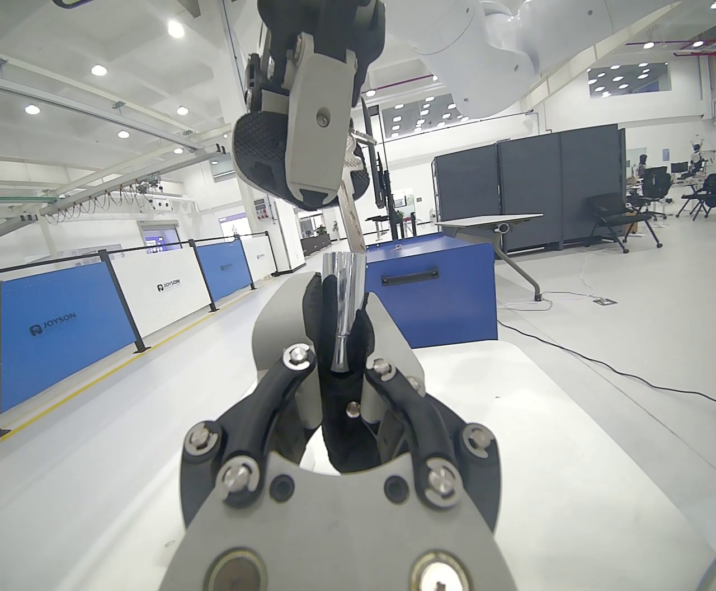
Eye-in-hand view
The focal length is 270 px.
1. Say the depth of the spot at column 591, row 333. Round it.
164 centimeters
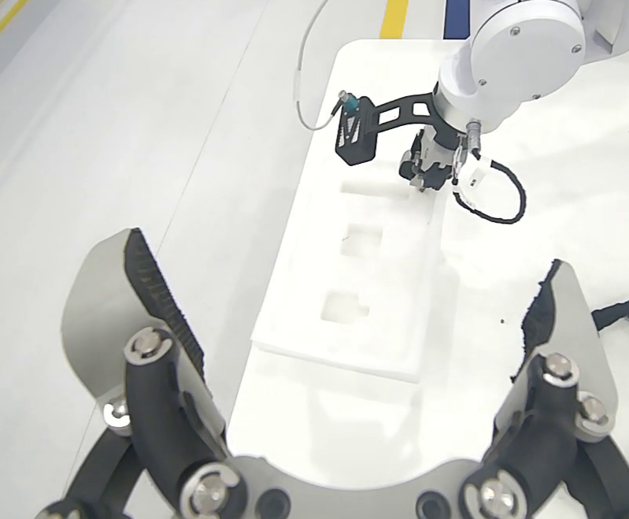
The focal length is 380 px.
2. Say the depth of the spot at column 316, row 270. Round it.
48 centimeters
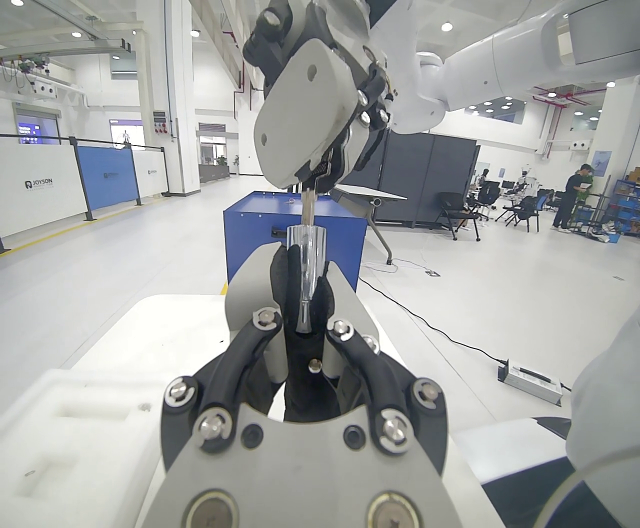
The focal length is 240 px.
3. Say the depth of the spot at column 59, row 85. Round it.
425 centimeters
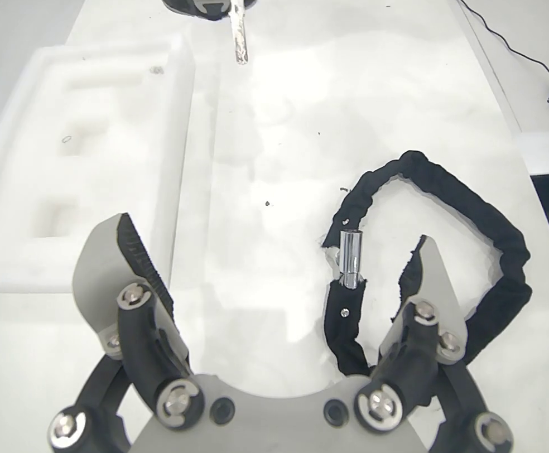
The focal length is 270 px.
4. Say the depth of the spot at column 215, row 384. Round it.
6 centimeters
